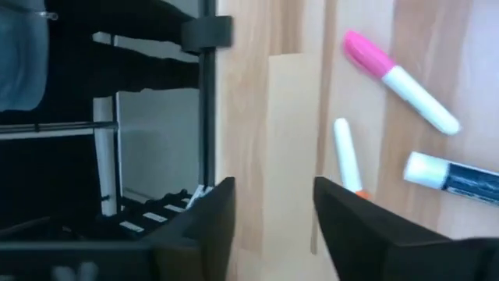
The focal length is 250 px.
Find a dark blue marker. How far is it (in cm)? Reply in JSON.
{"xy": [457, 179], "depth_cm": 13.6}
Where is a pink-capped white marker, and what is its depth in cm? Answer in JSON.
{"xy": [401, 82], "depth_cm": 15.0}
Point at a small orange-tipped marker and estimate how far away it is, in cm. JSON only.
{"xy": [348, 156], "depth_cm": 17.7}
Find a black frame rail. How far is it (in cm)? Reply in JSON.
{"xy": [207, 117], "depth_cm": 24.1}
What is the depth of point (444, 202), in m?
0.153
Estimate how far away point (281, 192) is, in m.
0.210
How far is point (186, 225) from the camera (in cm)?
6.5
